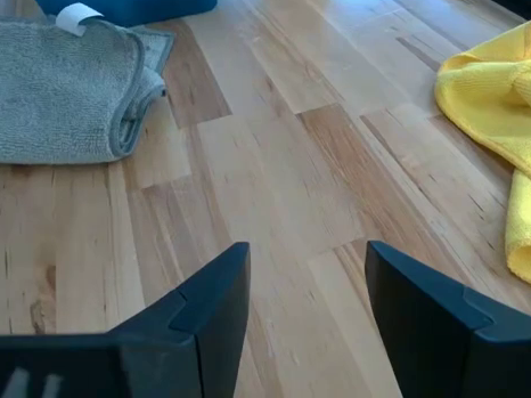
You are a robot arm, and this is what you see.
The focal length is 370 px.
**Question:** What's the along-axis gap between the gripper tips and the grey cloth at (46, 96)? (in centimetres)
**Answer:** I'd say 17.4 centimetres.

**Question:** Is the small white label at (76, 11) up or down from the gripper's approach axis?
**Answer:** It's up.

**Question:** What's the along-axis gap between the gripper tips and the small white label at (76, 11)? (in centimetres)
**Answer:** I'd say 21.4 centimetres.

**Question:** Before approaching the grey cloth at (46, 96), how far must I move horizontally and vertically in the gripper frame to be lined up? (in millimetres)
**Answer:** Move 176 millimetres left and 28 millimetres up.

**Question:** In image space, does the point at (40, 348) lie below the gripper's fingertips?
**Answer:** Yes.

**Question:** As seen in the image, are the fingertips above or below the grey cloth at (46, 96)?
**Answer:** In the image, the fingertips are below the grey cloth at (46, 96).

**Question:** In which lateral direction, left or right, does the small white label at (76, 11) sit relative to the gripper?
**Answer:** Left, as far as I can tell.

